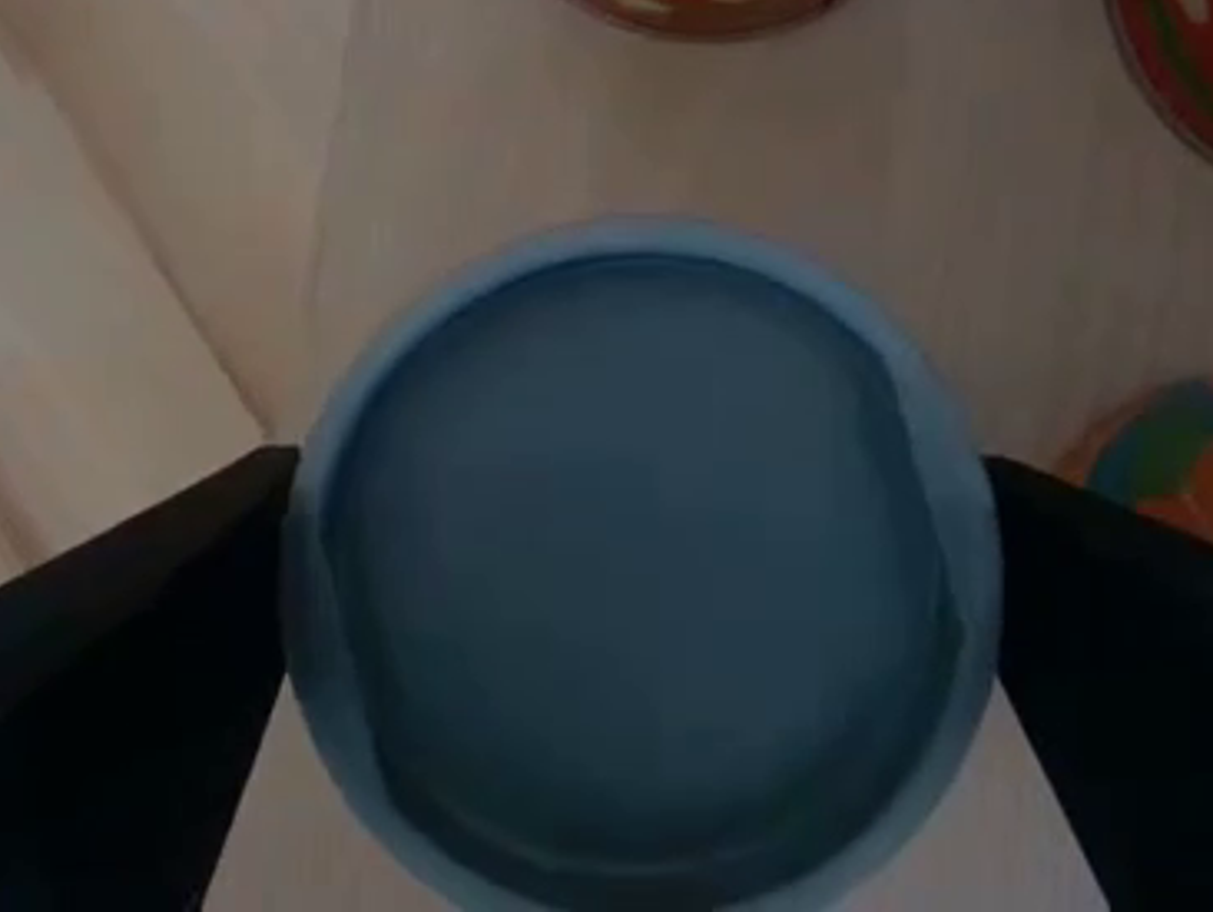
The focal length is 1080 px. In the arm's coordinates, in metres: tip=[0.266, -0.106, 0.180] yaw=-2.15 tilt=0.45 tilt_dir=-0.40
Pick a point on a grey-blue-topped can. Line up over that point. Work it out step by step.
Grey-blue-topped can: at (634, 562)
Spot straight below the gripper: (659, 512)
Offset right in the image ~ -0.002 m
Offset up in the image ~ -0.004 m
Image right, in the arm's axes = (cos(yaw), sin(yaw)) = (cos(-2.15), sin(-2.15)) = (-0.547, -0.837)
Image up, in the arm's axes = (-sin(yaw), cos(yaw)) = (0.837, -0.547)
Move = offset right * image right + offset up * image up = -0.002 * (-0.547, -0.837) + (-0.004) * (0.837, -0.547) = (-0.002, 0.004) m
Goal = tip + move = (0.266, -0.106) + (-0.002, 0.004) = (0.264, -0.102) m
Length of the move = sqrt((-0.002)**2 + 0.004**2) = 0.004 m
Already lined up (within 0.02 m)? 0.004 < 0.02, so yes
